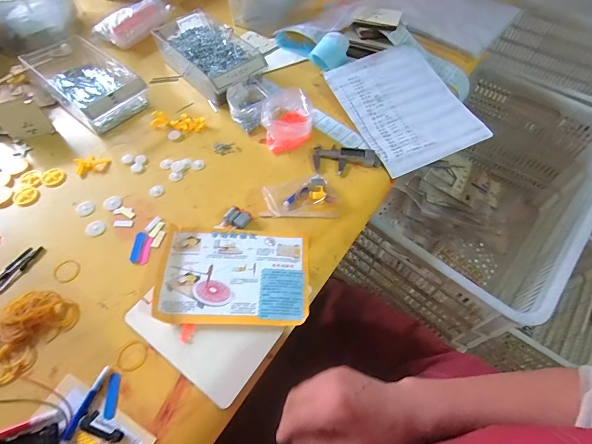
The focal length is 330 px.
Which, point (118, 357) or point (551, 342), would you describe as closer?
point (118, 357)

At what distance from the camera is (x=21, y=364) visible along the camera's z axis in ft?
1.320

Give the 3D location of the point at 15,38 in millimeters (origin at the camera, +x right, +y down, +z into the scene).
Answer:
(-637, -417, 749)

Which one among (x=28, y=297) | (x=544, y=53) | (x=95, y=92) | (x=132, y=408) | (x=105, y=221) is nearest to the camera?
(x=132, y=408)

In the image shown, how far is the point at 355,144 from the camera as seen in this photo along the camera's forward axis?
1.992 feet

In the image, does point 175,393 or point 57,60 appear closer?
point 175,393

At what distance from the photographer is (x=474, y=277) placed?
883mm

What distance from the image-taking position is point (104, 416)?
1.216ft

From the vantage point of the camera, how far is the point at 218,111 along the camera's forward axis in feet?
2.118

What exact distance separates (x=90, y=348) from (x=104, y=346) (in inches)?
0.69

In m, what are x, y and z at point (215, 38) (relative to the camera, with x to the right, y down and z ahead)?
(-0.173, -0.393, 0.705)

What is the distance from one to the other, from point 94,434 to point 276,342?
0.218 m

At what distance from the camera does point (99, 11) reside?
90.1cm

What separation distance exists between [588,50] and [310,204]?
1.206m

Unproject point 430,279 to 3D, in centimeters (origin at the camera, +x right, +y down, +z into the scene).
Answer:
(25.2, 10.9, 61.8)

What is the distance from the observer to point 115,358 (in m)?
0.406

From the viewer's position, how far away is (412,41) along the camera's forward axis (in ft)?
2.316

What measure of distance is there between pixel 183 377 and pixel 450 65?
0.772 metres

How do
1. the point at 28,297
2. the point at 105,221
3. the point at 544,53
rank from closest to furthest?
the point at 28,297, the point at 105,221, the point at 544,53

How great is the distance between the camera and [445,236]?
0.955 metres

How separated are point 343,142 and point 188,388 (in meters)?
0.459

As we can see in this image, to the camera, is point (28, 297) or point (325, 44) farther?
point (325, 44)

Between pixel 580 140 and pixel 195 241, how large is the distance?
97.7 centimetres
